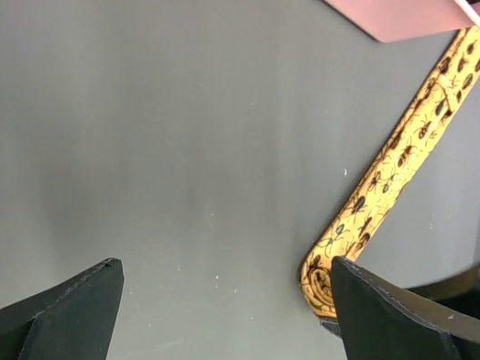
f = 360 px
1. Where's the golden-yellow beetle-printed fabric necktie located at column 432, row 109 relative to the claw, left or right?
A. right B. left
A
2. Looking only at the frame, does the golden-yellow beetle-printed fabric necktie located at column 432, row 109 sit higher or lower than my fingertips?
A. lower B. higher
B
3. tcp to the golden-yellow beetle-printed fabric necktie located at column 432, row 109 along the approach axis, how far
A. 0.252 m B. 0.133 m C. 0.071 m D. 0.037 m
A
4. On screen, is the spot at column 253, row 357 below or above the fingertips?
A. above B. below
B
